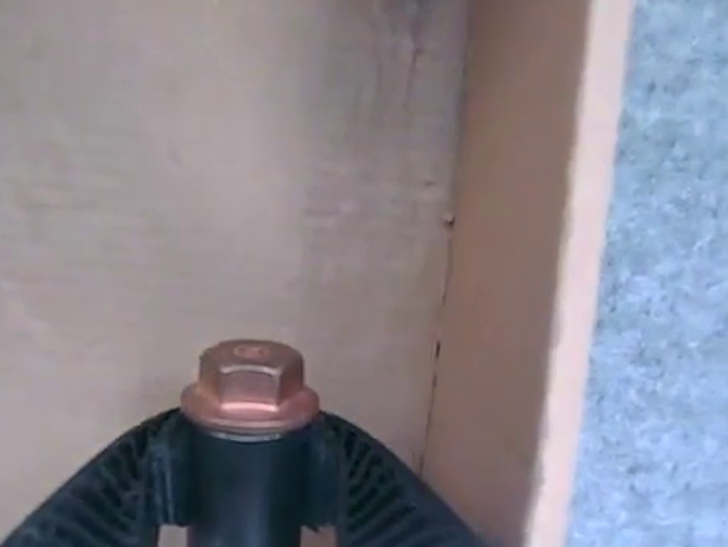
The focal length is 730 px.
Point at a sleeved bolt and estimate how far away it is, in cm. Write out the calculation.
Position in the image: (245, 390)
Edge pixels: (250, 340), (250, 429)
Apparent span = 429 - 340 = 89 px
Real span: about 1.5 cm
Depth = focal length * real span / apparent span = 730 * 1.5 / 89 = 12.3 cm
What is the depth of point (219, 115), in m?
0.153
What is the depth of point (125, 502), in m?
0.100
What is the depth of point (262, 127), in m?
0.152
